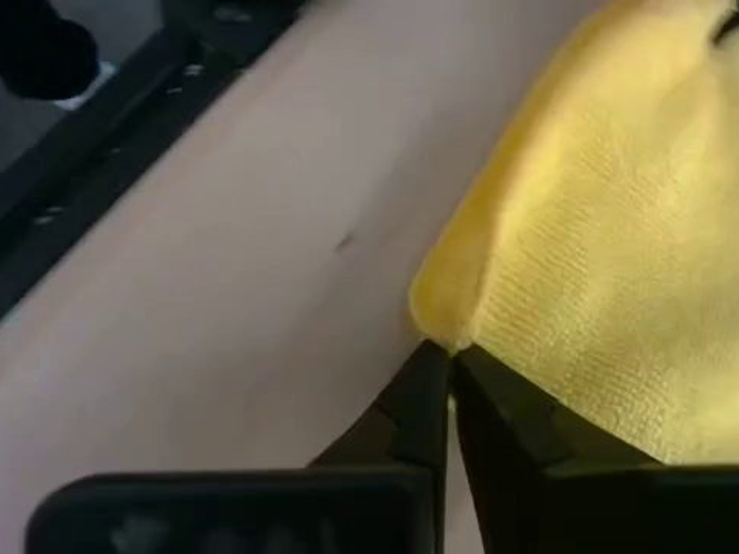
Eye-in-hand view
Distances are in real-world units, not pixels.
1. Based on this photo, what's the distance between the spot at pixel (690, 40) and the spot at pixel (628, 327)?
~83 mm.
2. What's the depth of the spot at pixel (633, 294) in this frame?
~115 mm.
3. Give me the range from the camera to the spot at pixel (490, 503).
~80 mm.
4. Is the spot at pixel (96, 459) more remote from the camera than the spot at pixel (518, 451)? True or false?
True.
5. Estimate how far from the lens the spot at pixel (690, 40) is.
~129 mm.
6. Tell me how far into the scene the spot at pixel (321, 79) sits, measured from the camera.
~119 mm.
